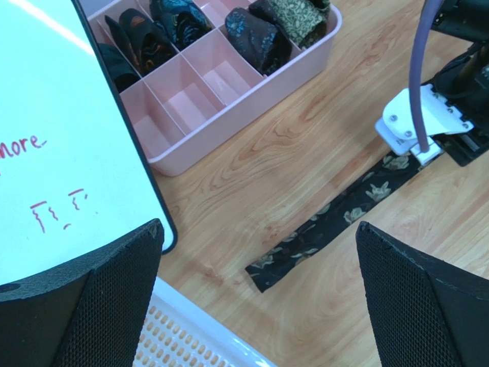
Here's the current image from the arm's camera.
The white basket located at (186,340) sideways from the fingers: how far?
=> 86 millimetres to the left
Does reaching the patterned fabric located at (397,168) mean moving the hand left or right?
=> Right
Tool tip moves 400 millimetres along its heading. Still short of the patterned fabric located at (397,168) afterwards?
=> No
